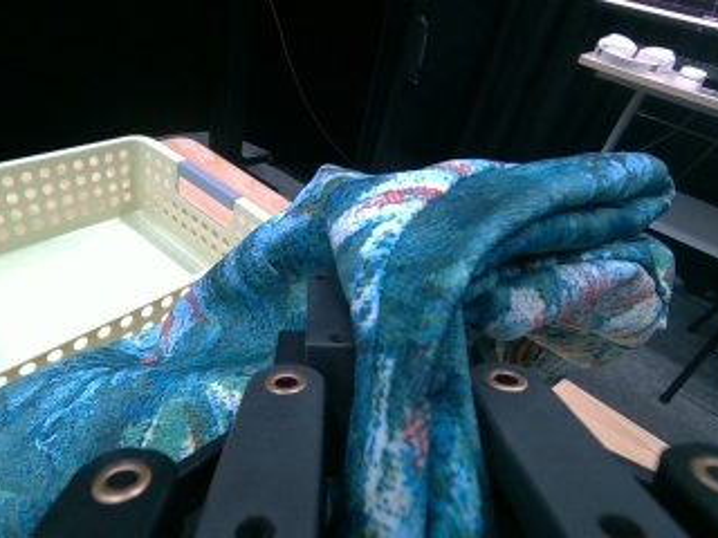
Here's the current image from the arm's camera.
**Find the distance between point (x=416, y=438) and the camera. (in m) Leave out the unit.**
0.07

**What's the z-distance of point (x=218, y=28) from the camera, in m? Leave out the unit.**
1.51

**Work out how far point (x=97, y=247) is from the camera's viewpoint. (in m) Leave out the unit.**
0.44

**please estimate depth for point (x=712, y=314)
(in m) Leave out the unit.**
1.70

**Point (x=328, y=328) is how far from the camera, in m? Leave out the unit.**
0.08

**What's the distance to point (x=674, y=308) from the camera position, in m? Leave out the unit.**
1.89

